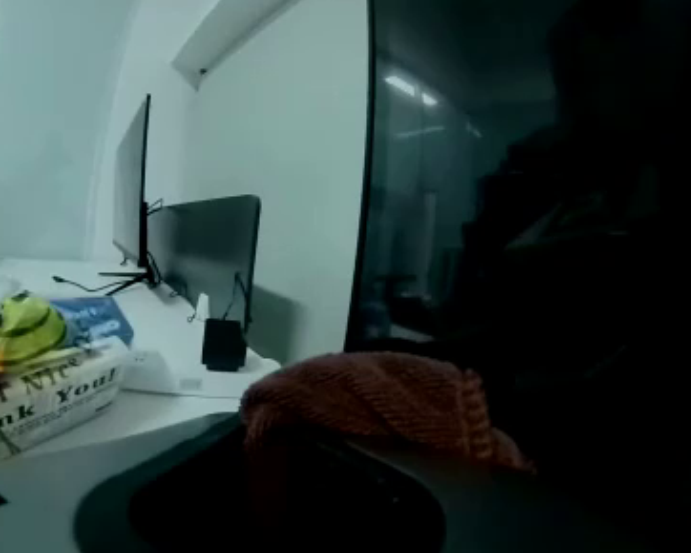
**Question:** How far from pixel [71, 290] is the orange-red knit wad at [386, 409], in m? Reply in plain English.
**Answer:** The vector from the orange-red knit wad at [386, 409] to pixel [71, 290] has a length of 0.822 metres.

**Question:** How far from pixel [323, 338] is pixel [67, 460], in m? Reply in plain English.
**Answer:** The vector from pixel [67, 460] to pixel [323, 338] has a length of 0.574 metres.

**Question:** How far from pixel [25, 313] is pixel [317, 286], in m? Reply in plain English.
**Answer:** The vector from pixel [317, 286] to pixel [25, 313] has a length of 0.527 metres.

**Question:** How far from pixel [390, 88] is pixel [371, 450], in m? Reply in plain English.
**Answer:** The vector from pixel [371, 450] to pixel [390, 88] has a length of 0.556 metres.

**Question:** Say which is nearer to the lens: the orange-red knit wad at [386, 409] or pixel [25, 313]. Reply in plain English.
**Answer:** Of the two, the orange-red knit wad at [386, 409] and pixel [25, 313], the one nearest the camera is the orange-red knit wad at [386, 409].

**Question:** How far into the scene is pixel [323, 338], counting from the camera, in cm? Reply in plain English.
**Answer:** From the viewpoint of this photo, pixel [323, 338] is 61.1 centimetres away.

